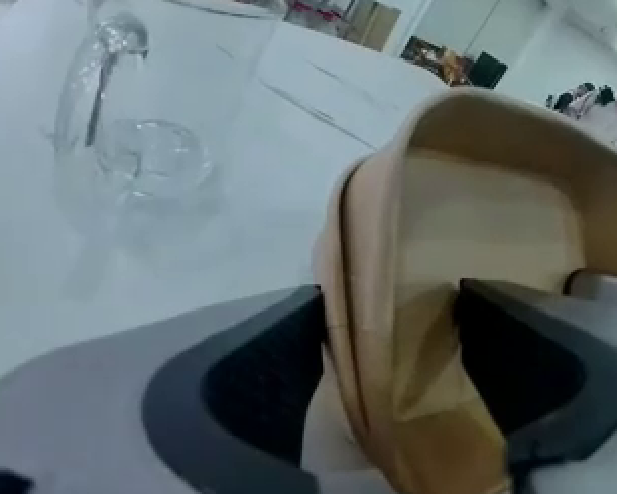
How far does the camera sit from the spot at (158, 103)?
4.4 inches
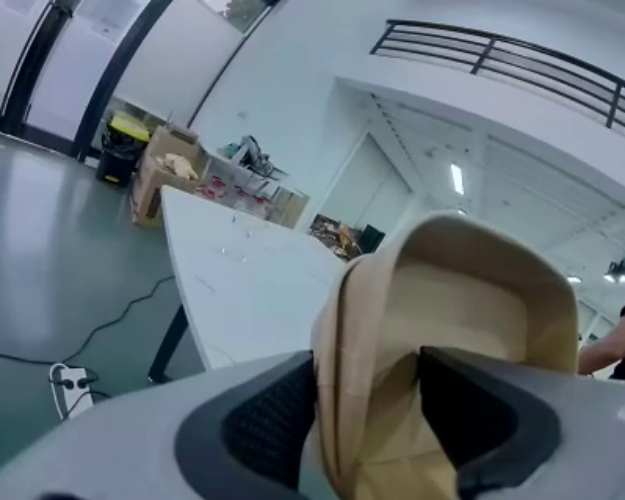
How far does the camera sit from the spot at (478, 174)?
126.3 inches
